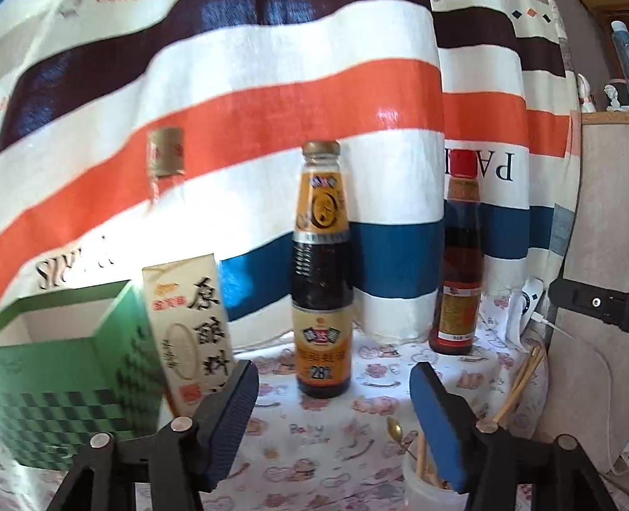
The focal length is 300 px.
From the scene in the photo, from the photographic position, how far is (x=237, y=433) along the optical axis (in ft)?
0.274

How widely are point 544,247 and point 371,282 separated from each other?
304mm

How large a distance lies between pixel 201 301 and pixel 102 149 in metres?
0.188

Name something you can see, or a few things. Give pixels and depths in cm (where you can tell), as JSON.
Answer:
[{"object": "spoon", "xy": [395, 430], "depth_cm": 23.9}, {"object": "green checked open box", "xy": [56, 367]}, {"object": "dark sauce bottle", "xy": [323, 274], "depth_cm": 25.7}]

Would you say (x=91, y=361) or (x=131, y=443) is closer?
(x=131, y=443)

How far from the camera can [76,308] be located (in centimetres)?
24.2

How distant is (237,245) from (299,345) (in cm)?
11.1

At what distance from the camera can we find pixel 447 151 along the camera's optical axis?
0.324m

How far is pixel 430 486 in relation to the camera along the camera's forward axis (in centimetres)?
19.2

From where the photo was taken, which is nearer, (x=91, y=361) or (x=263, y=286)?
(x=91, y=361)

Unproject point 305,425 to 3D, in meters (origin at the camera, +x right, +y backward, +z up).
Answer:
(-0.010, -0.243, -0.155)

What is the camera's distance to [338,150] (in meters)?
0.250

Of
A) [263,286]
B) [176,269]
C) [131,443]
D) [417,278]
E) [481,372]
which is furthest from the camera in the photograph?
[481,372]

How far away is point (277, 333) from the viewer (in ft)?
1.020

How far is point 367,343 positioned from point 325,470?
17.2 centimetres

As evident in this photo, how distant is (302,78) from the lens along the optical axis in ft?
0.803

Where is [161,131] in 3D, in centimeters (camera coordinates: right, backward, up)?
(-11.0, -18.2, 9.1)

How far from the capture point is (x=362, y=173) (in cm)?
24.8
